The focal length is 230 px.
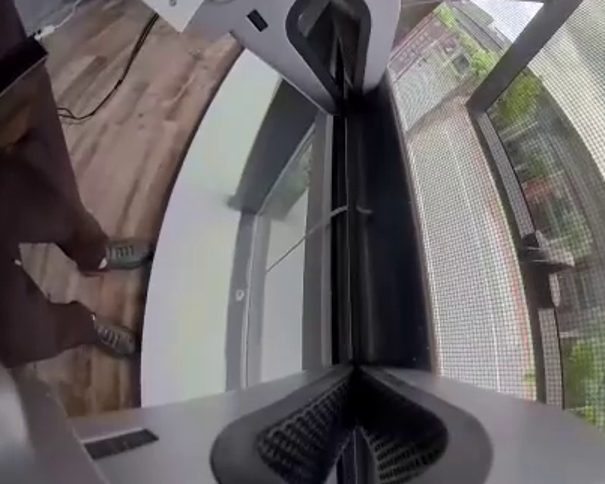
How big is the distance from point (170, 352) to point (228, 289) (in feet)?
1.061

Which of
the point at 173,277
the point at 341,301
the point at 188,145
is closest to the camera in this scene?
the point at 341,301

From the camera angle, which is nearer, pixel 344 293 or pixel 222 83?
pixel 344 293

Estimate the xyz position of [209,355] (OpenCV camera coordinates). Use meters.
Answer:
(-0.364, 0.417, 0.798)

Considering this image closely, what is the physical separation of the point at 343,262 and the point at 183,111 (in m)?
1.407

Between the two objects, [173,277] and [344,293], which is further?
[173,277]

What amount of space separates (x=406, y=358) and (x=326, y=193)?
106mm

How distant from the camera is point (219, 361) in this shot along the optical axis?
0.802m

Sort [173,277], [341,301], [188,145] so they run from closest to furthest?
[341,301]
[173,277]
[188,145]

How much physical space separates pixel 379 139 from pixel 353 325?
116 millimetres

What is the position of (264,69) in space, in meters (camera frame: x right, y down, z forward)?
(-0.297, -1.150, 1.359)

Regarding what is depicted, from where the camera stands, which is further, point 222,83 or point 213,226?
point 222,83

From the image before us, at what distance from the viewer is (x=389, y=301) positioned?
109mm

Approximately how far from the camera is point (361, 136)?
14.3 cm

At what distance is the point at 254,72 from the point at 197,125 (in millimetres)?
567

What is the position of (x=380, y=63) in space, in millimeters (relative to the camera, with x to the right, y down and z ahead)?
(49, -128, 132)

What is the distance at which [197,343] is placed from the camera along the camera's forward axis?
79.8 cm

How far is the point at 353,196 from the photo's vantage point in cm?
13.3

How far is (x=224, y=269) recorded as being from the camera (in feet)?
3.016

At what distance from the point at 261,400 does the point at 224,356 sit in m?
0.886

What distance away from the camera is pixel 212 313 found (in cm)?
85.4

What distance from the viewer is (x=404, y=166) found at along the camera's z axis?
118mm

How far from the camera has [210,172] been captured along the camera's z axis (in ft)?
3.345
